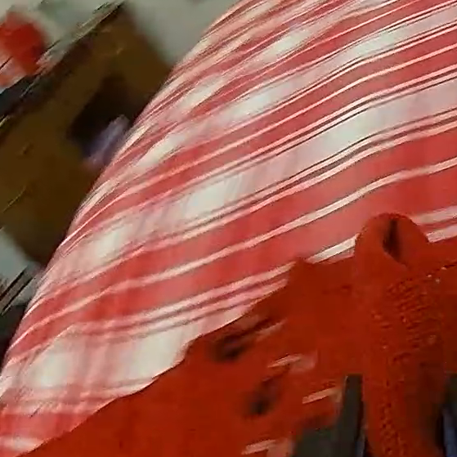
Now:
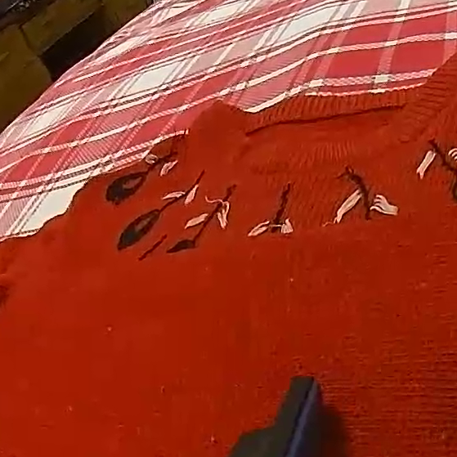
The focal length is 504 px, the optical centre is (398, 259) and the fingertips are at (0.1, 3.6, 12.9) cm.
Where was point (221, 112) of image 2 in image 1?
[308, 267]
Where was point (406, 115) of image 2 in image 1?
out of view
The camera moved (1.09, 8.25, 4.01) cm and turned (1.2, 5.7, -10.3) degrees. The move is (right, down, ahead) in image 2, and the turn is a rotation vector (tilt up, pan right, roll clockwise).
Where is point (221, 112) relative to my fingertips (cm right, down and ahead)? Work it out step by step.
Same point in image 1: (308, 267)
Lens distortion: too large to triangulate
Depth ~ 26.6 cm
Right of the camera ~ -10.1 cm
Down from the camera ~ -8.4 cm
From the fingertips = (right, down, depth) - fingertips = (-10.1, -8.4, 26.6) - (0.1, 3.6, 12.9) = (-10.2, -12.0, 13.7) cm
If I closed now, would that point be between the fingertips? no
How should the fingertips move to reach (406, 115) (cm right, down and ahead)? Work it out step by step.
Same point in image 1: out of view, so can't triangulate
Depth ~ 22.0 cm
Right of the camera ~ 0.4 cm
Down from the camera ~ -6.5 cm
From the fingertips = (right, down, depth) - fingertips = (0.4, -6.5, 22.0) - (0.1, 3.6, 12.9) = (0.3, -10.1, 9.1) cm
If I closed now, would that point be between the fingertips? no
